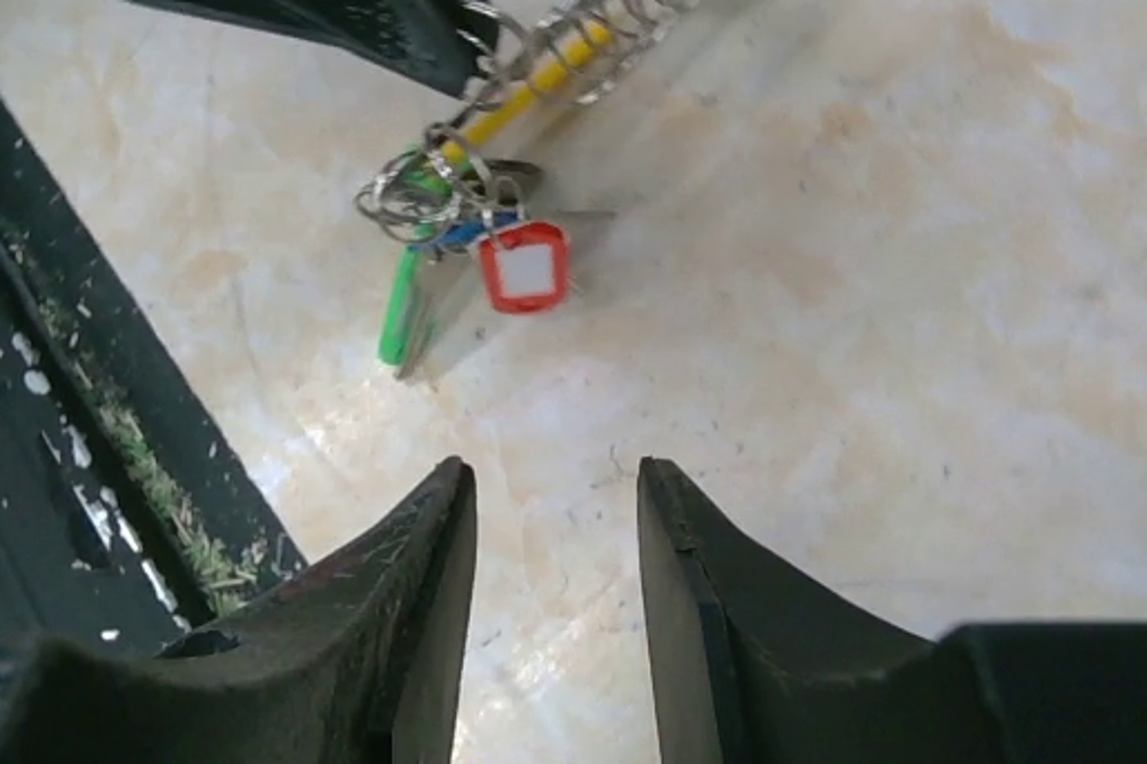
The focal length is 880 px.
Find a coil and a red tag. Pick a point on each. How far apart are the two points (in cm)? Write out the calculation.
Coil: pixel (620, 10), depth ≈ 20.2 cm
Red tag: pixel (526, 255), depth ≈ 22.5 cm
Gap in the image plane ≈ 5.9 cm
Depth gap = 22.5 - 20.2 = 2.3 cm
Total distance = √(gap in the image plane² + depth gap²) = √(5.9² + 2.3²) = 6.3 cm
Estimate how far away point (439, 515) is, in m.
0.112
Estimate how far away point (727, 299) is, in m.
0.253
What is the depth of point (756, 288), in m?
0.252
